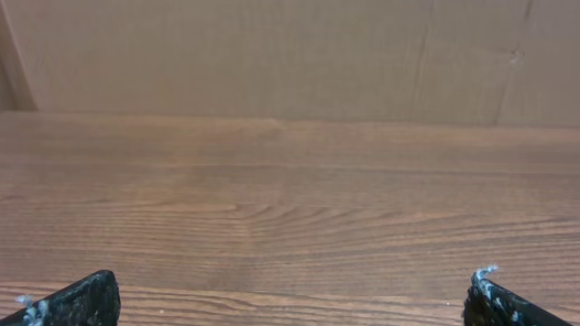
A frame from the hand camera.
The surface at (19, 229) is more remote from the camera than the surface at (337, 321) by 3.9 inches.
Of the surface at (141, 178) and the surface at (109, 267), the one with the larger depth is the surface at (141, 178).
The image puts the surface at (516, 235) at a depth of 14.3 inches.
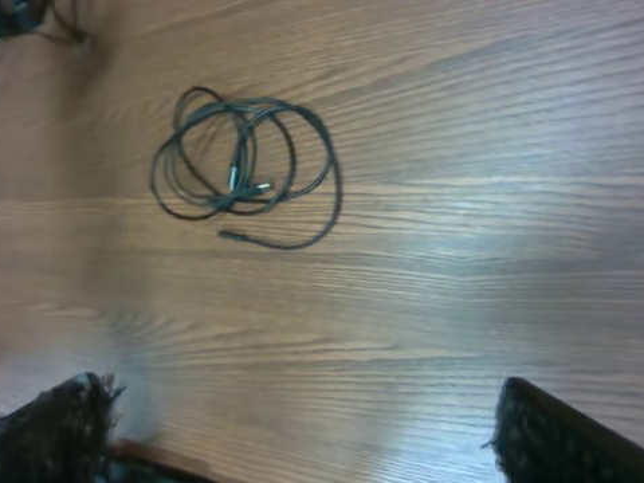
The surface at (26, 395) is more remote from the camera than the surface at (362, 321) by 10.0 inches.
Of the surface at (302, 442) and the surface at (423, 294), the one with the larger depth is the surface at (302, 442).
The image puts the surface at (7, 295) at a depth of 28.1 inches.
